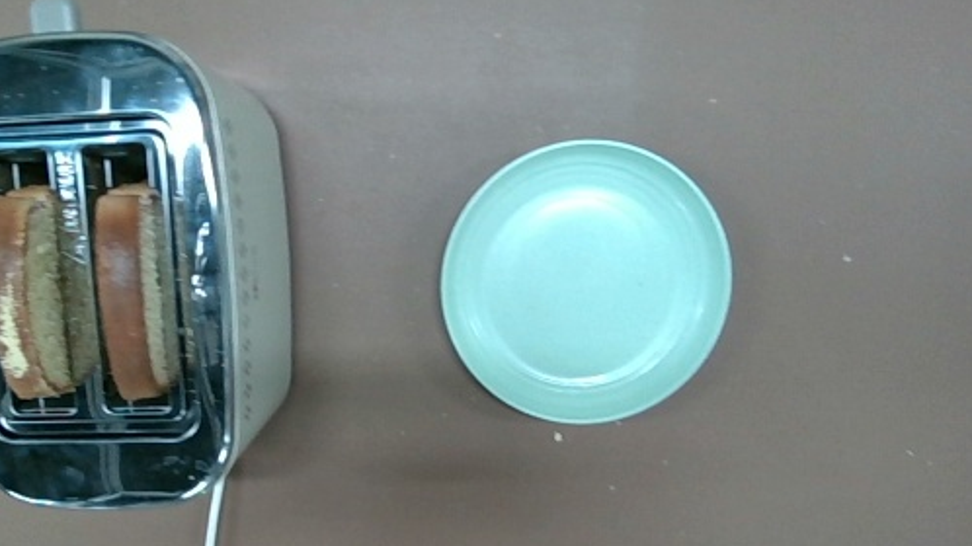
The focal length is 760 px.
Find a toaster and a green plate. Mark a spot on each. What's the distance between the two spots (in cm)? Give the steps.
Toaster: at (71, 110), depth ≈ 37.1 cm
Green plate: at (588, 266), depth ≈ 54.2 cm
Gap in the image plane ≈ 30.8 cm
Depth gap = 54.2 - 37.1 = 17.1 cm
Straight-line distance = √(gap in the image plane² + depth gap²) = √(30.8² + 17.1²) = 35.2 cm
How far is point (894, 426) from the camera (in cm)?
55.2
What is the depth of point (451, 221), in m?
0.550
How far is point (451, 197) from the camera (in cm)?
54.7
